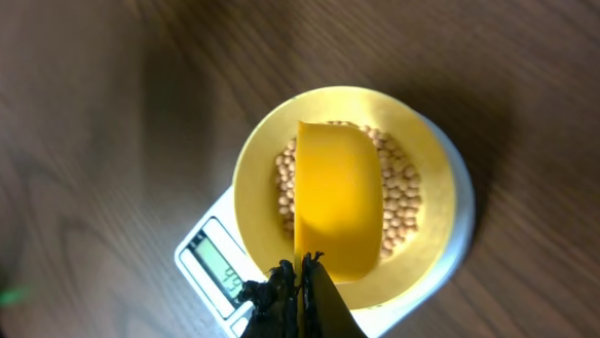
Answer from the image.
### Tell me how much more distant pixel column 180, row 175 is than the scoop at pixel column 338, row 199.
Roughly 187 mm.

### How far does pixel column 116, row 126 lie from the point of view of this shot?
Roughly 326 mm.

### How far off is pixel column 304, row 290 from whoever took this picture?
Roughly 80 mm.

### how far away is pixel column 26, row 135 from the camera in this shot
Roughly 364 mm.

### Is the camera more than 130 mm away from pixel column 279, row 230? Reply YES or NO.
YES.

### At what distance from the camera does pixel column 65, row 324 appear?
Roughly 331 mm.

